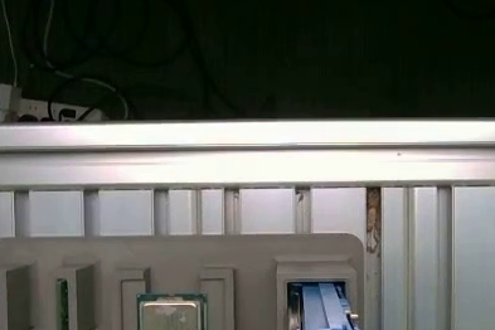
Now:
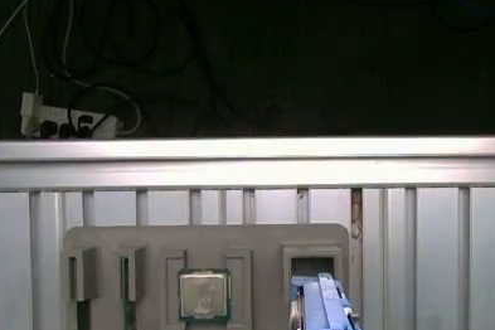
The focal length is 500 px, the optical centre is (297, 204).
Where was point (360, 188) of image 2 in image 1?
[378, 187]
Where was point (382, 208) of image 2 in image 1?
[406, 213]
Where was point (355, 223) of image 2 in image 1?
[371, 233]
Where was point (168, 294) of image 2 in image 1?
[123, 327]
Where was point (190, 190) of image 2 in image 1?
[155, 190]
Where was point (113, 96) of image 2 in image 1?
[99, 88]
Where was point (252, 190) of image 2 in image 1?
[236, 190]
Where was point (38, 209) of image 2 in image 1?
out of view
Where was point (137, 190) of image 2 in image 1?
[86, 190]
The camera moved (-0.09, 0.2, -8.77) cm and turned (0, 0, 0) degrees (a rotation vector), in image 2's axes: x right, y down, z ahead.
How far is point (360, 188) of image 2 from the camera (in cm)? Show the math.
In image 1: (378, 187)
Lens distortion: small
Without the rotation = (378, 187) rotated by (0, 0, 0) degrees = (378, 187)
Shift in x = 378 - 360 = 18 px
Pixels from centre = 378 - 297 = 81 px
Depth = (focal length * move right - pixels from centre * move ahead) / shift = (500 * (-0.09) - 81 * (-8.77)) / 18 = (-45 - (-710.37)) / 18 = 665.37 / 18 = 37.0 cm
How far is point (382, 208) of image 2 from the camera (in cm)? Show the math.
In image 1: (406, 213)
Lens distortion: small
Without the rotation = (406, 213) rotated by (0, 0, 0) degrees = (406, 213)
Shift in x = 406 - 382 = 24 px
Pixels from centre = 406 - 297 = 109 px
Depth = (focal length * move right - pixels from centre * move ahead) / shift = (500 * (-0.09) - 109 * (-8.77)) / 24 = (-45 - (-955.93)) / 24 = 910.93 / 24 = 38.0 cm
